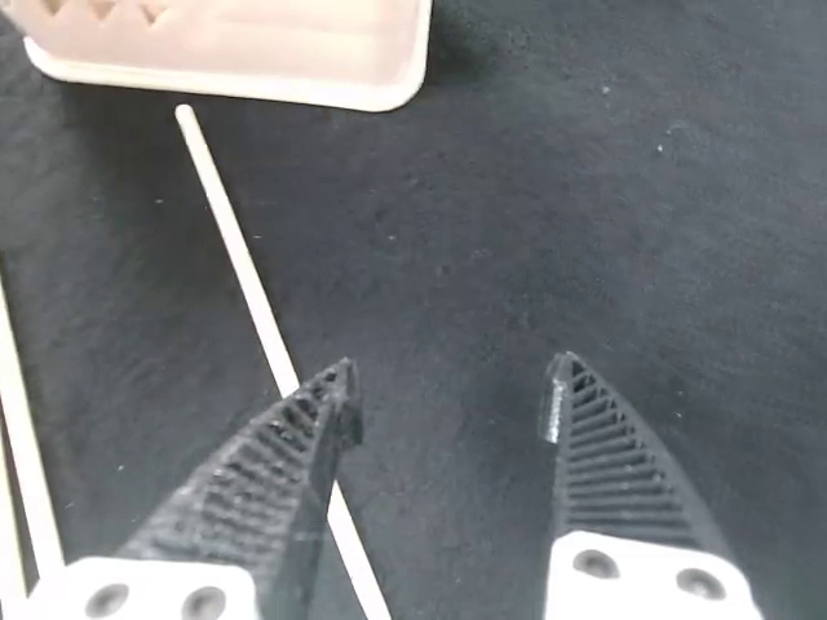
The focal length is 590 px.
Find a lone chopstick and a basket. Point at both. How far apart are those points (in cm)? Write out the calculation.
Lone chopstick: pixel (233, 246), depth: about 19.7 cm
Basket: pixel (259, 65), depth: about 20.4 cm
Gap across the image: about 6.4 cm
Depth gap = 20.4 - 19.7 = 0.7 cm
Total distance = sqrt(gap across the image^2 + depth gap^2) = sqrt(6.4^2 + 0.7^2) = 6.4 cm
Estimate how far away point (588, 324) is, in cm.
19.2
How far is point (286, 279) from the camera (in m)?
0.194
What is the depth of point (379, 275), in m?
0.195
